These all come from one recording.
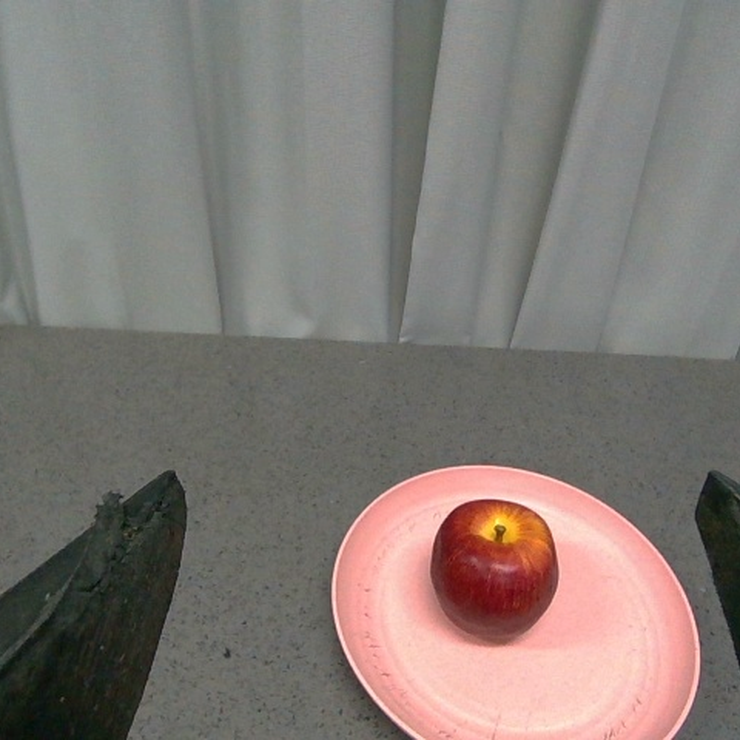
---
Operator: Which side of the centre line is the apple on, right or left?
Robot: Right.
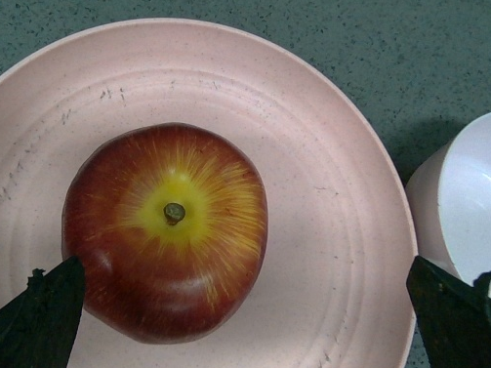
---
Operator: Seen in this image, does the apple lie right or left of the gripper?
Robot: Left.
